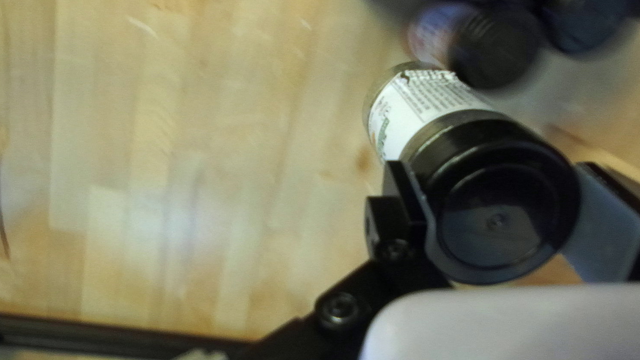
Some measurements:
[INFO] the point at [25, 267] minus the point at [614, 277] depth: 9 inches
[INFO] the point at [223, 255] camera range: 15 inches
[INFO] distance the point at [389, 110] to the point at [223, 255]: 9 inches
[INFO] range to the point at [40, 133]: 13 inches
[INFO] direct distance the point at [198, 188]–the point at [589, 86]: 12 inches
[INFO] viewer distance to the point at [389, 110]: 8 inches
